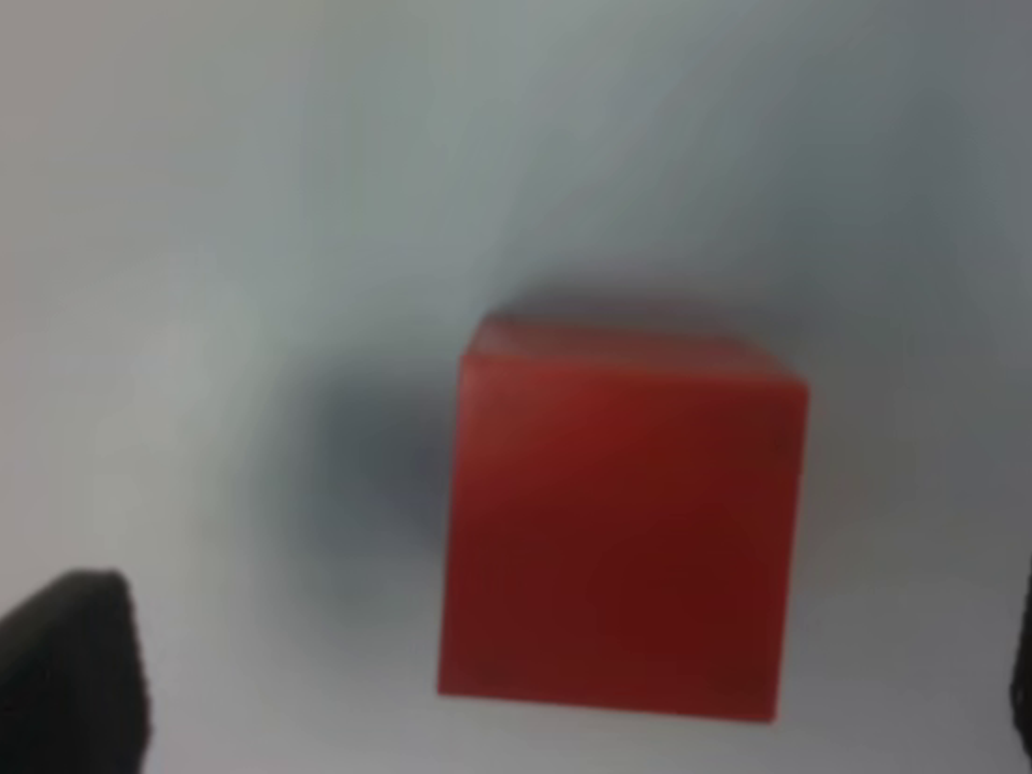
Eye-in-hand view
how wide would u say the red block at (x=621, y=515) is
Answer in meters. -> 0.041
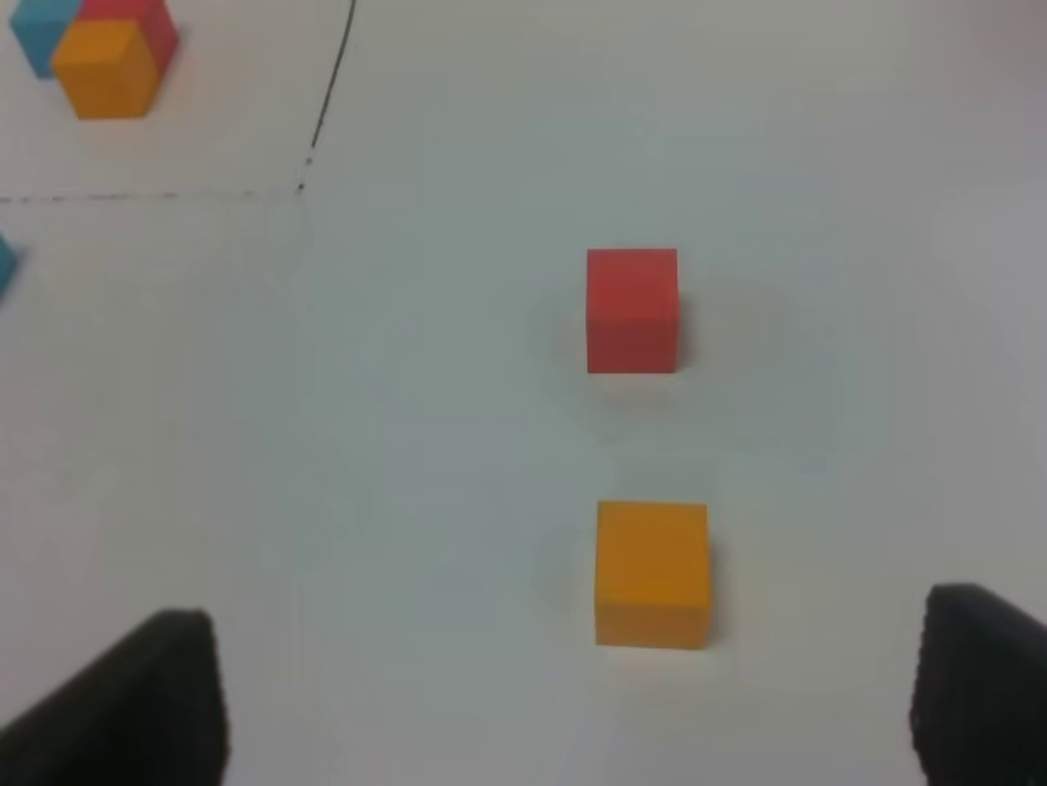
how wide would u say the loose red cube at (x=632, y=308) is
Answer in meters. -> 0.039
